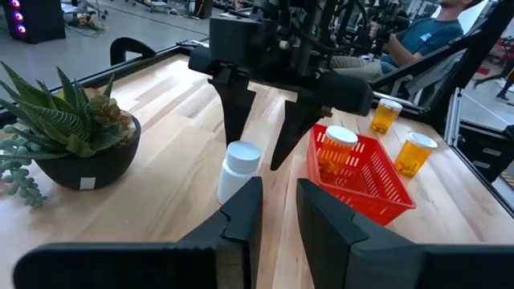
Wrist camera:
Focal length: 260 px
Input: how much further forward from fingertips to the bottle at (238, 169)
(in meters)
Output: 0.15 m.
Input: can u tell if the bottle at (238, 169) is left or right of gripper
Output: Left.
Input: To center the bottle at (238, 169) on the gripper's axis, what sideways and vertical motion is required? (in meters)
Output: Left: 0.03 m / down: 0.06 m.
